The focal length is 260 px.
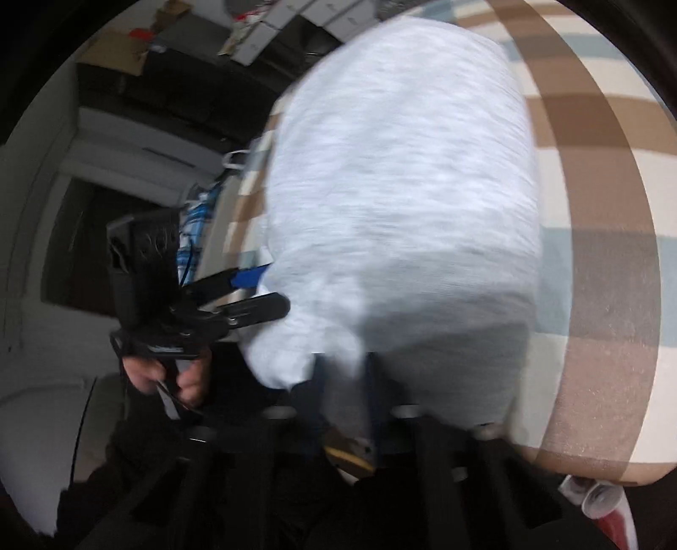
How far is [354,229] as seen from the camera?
17.1cm

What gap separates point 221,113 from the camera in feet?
5.62

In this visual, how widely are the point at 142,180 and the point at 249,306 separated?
10.513ft

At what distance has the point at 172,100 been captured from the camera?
1408mm

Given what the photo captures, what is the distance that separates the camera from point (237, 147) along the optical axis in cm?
231.3

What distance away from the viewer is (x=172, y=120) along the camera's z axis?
170.0 centimetres

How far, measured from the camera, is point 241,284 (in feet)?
0.75

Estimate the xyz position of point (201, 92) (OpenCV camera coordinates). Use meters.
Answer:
(-1.143, -1.591, 1.378)

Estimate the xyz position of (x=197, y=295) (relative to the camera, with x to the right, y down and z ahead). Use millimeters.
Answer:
(-144, 3, 226)

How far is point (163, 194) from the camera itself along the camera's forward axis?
92.84 inches

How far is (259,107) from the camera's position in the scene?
1.65 m

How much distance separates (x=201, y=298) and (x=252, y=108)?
86.23 inches

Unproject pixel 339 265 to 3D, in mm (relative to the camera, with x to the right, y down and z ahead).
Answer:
(-5, -18, 172)

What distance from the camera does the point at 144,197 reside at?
2.20m
